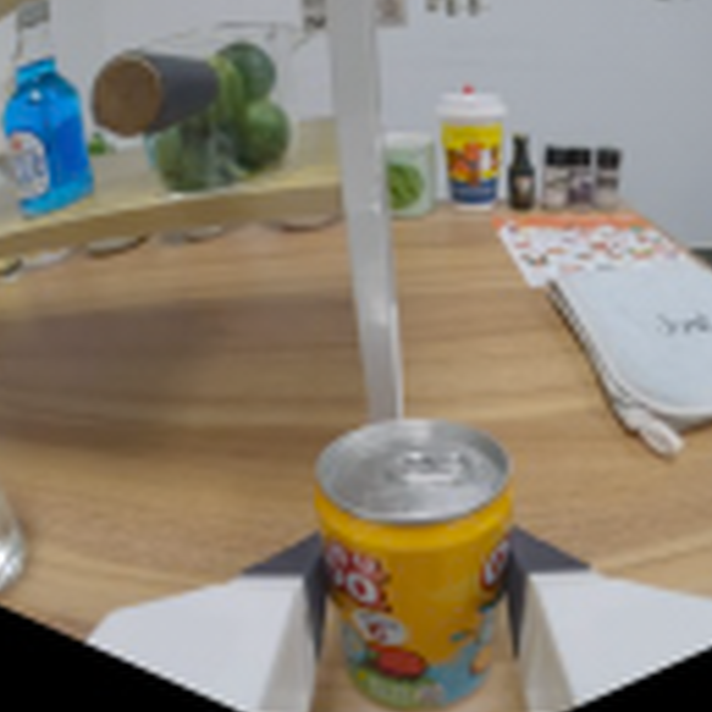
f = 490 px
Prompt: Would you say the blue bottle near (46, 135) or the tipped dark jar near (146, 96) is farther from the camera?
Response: the blue bottle

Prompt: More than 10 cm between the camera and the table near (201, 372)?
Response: yes

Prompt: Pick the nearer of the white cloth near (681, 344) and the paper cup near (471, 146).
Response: the white cloth

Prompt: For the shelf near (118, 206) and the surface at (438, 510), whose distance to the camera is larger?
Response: the shelf near (118, 206)

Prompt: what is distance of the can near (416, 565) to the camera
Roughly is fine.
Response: approximately 10 cm

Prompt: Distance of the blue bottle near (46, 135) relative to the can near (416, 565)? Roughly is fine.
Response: approximately 20 cm

